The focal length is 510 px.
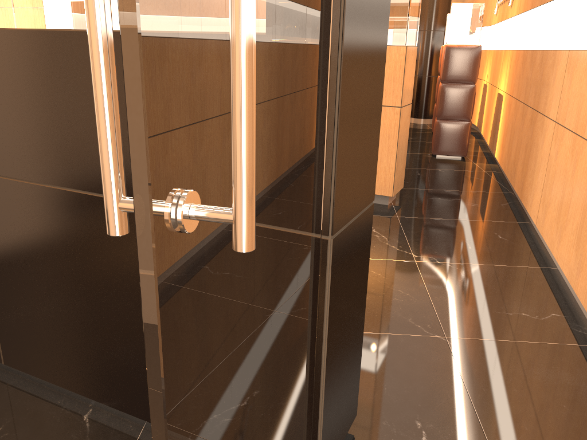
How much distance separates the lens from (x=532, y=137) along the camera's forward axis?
4.56 meters

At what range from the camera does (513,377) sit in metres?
2.35

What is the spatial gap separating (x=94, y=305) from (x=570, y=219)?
2830mm

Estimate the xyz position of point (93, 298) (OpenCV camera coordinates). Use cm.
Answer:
(-73, 29, 186)

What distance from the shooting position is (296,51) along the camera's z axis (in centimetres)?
92

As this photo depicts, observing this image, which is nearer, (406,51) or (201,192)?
(201,192)

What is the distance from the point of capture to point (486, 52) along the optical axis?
29.8 feet

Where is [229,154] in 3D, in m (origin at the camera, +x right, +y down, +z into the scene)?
(-0.08, -0.08, 0.65)

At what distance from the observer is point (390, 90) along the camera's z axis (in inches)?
177

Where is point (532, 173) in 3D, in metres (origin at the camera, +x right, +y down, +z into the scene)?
(2.08, -0.41, 4.43)

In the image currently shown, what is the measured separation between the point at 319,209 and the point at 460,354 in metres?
1.58

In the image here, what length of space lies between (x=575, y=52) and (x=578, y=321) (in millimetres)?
1878

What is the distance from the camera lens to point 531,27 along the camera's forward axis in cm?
524

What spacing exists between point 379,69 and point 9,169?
4.48 ft

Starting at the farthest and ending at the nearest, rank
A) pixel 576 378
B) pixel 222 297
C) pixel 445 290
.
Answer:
pixel 445 290
pixel 576 378
pixel 222 297

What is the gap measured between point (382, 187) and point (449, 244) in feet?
3.47

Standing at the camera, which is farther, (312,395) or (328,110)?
(312,395)

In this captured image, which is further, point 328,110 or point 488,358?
point 488,358

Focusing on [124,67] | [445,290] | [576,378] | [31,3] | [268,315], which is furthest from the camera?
[445,290]

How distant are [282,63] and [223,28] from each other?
262 mm

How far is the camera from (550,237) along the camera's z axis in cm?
362

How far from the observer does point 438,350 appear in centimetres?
254

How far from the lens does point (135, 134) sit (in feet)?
1.49
